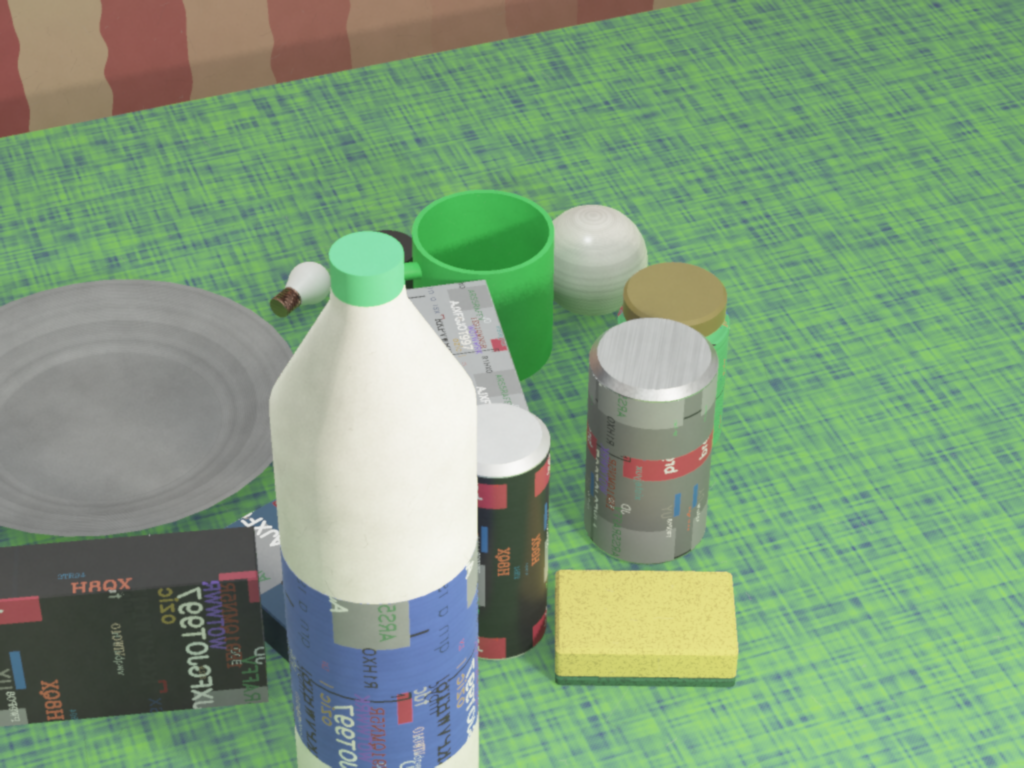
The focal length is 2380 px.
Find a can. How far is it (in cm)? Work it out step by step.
Location: (649, 440)
Edge pixels: (646, 564), (654, 318)
Span in the image = sqrt((654 - 646)**2 + (564 - 318)**2) = 246 px
Real span ~ 13.3 cm
Distance = focal length * real span / span in the image = 2380 * 13.3 / 246 = 128.7 cm
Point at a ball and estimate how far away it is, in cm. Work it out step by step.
Location: (595, 259)
Edge pixels: (600, 205), (600, 314)
Span in the image = 314 - 205 = 109 px
Real span ~ 6.4 cm
Distance = focal length * real span / span in the image = 2380 * 6.4 / 109 = 139.7 cm
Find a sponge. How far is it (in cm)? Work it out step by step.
Location: (645, 629)
Edge pixels: (555, 627), (735, 629)
Span in the image = sqrt((735 - 555)**2 + (629 - 627)**2) = 180 px
Real span ~ 9.0 cm
Distance = focal length * real span / span in the image = 2380 * 9.0 / 180 = 119.0 cm
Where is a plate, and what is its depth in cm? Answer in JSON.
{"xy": [130, 405], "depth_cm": 136.0}
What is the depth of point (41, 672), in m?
1.156
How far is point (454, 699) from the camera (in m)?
1.089
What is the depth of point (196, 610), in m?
1.143
